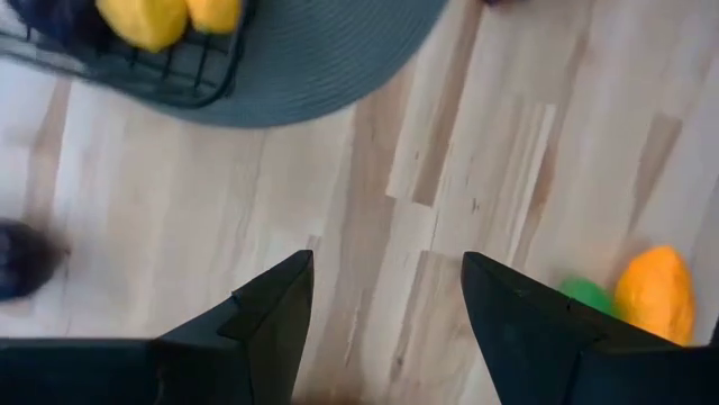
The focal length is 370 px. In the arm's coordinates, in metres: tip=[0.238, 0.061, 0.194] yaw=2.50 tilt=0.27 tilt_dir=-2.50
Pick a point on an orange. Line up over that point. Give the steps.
Orange: at (653, 294)
Where the gripper would land: (355, 205)
Error right in the picture ≈ 0.251 m
Error up in the picture ≈ -0.074 m
Picture right, in the arm's axes = (cos(yaw), sin(yaw)) = (cos(2.50), sin(2.50)) = (-0.801, 0.598)
Picture up, in the arm's axes = (-sin(yaw), cos(yaw)) = (-0.598, -0.801)
Move = error right * picture right + error up * picture up = 0.251 * (-0.801, 0.598) + (-0.074) * (-0.598, -0.801) = (-0.157, 0.209) m
Goal = tip + move = (0.238, 0.061) + (-0.157, 0.209) = (0.081, 0.270) m
Distance to move = sqrt((-0.157)^2 + 0.209^2) = 0.261 m
Lined up before the move (within 0.02 m)? 0.261 >= 0.02, so no
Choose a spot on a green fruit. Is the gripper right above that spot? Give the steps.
Green fruit: at (578, 287)
Where the gripper would land: (355, 205)
Error right in the picture ≈ 0.191 m
Error up in the picture ≈ -0.071 m
Picture right, in the arm's axes = (cos(yaw), sin(yaw)) = (cos(2.50), sin(2.50)) = (-0.801, 0.598)
Picture up, in the arm's axes = (-sin(yaw), cos(yaw)) = (-0.598, -0.801)
Move = error right * picture right + error up * picture up = 0.191 * (-0.801, 0.598) + (-0.071) * (-0.598, -0.801) = (-0.111, 0.171) m
Goal = tip + move = (0.238, 0.061) + (-0.111, 0.171) = (0.127, 0.232) m
Distance to move = sqrt((-0.111)^2 + 0.171^2) = 0.204 m
Lined up (within 0.02 m)? 0.204 >= 0.02, so no
